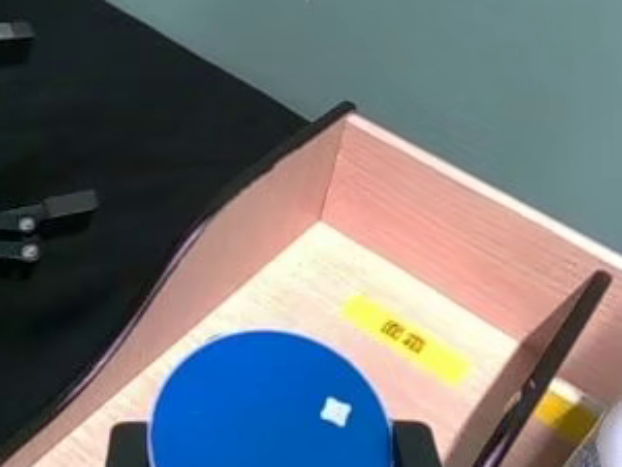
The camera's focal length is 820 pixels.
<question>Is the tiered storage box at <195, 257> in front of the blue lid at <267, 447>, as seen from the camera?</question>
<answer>No.</answer>
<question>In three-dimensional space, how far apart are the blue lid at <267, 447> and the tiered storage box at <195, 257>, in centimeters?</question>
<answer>11.2</answer>
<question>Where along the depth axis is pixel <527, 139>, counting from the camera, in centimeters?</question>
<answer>46.2</answer>
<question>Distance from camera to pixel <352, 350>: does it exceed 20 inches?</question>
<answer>No.</answer>
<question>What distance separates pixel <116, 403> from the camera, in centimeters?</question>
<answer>26.1</answer>
